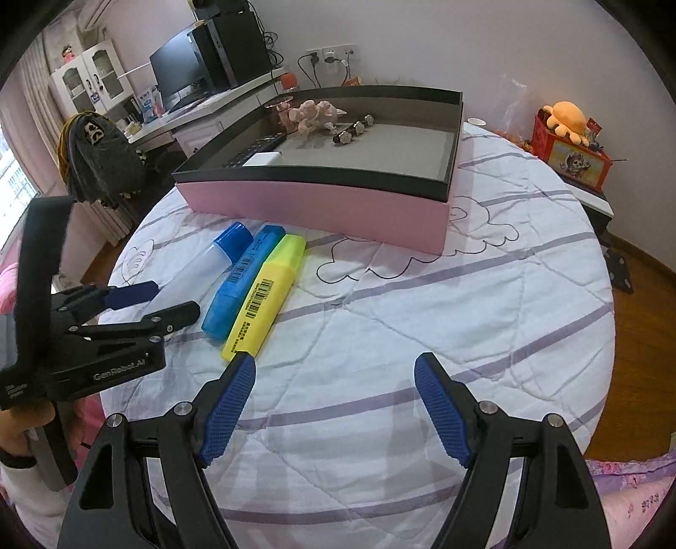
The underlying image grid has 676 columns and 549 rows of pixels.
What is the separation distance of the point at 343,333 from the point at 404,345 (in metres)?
0.037

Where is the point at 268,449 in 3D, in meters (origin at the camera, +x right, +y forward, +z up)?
(-0.036, 0.120, -0.088)

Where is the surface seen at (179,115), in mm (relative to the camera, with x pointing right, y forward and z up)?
(-650, 775, 734)

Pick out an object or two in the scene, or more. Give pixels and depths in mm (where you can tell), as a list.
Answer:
- box (321, 199): 178 mm
- plush toy (566, 117)
- tube (203, 262): 188 mm

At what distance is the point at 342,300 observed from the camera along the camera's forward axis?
0.166m

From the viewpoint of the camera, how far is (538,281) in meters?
0.141

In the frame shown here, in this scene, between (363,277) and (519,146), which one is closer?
(363,277)

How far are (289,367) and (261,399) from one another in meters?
0.026

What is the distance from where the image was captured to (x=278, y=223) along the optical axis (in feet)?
0.731

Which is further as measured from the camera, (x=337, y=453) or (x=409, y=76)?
(x=409, y=76)

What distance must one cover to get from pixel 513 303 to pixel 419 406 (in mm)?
90

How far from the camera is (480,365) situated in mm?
124

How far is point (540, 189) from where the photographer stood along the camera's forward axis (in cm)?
18.7

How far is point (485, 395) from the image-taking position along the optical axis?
0.114 m

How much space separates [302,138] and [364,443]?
0.350m

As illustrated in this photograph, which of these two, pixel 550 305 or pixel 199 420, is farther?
pixel 550 305

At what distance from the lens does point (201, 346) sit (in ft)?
0.546

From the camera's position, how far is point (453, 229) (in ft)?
0.590
